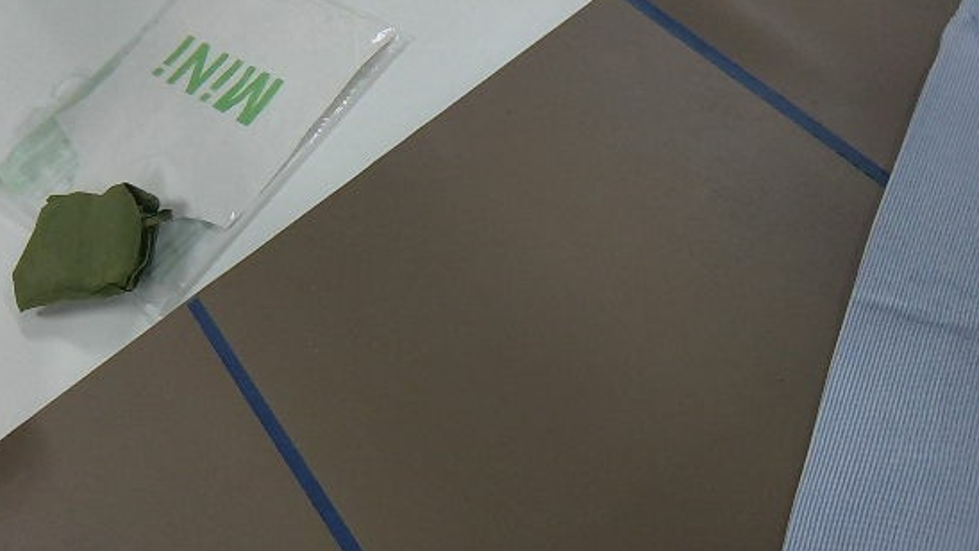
Input: What's the green pouch @ x=92, y=245's width (inches)? Leave out the unit.
Output: 4.9
Input: i need the depth for the plastic bag @ x=234, y=84
(Unit: inches) Leave out the unit.
Output: 32.8
